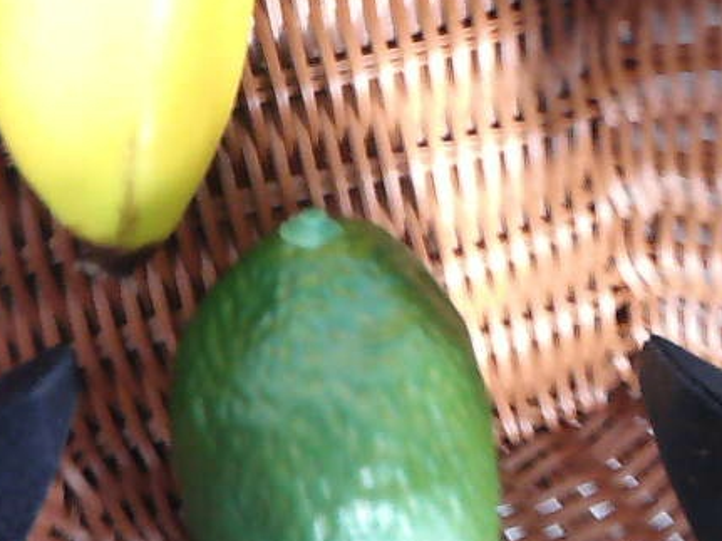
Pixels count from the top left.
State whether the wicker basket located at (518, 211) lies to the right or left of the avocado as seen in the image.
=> right
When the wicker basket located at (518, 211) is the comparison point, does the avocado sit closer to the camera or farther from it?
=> closer
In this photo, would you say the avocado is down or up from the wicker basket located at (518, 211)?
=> down
